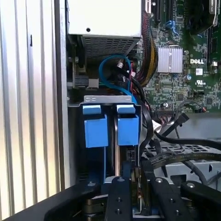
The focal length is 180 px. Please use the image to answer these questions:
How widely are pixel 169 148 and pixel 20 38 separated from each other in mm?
307

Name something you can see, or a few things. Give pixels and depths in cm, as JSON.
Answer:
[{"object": "disk", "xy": [128, 126], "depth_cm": 17.0}, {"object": "green motherboard", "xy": [190, 69], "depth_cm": 31.1}]

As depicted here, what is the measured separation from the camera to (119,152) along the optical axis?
0.584 ft

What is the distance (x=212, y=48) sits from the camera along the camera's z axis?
301 millimetres

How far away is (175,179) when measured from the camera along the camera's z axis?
0.243 m

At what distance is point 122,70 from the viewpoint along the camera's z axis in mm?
228

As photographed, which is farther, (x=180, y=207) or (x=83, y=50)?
(x=83, y=50)

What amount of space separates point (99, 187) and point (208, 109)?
0.287 metres

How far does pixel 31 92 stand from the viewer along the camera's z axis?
1.011 feet

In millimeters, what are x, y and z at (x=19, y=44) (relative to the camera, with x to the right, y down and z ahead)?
(-146, -105, 301)

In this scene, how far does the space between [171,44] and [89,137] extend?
22.8 cm

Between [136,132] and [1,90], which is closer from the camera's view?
[136,132]

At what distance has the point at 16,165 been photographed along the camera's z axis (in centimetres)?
31.5

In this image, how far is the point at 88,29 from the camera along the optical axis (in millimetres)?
151

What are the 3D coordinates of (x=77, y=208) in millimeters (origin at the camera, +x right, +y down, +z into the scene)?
(-18, 54, 101)

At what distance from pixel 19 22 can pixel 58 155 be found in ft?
0.740

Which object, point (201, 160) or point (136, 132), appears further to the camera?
point (201, 160)

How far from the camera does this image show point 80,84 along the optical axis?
0.587 feet
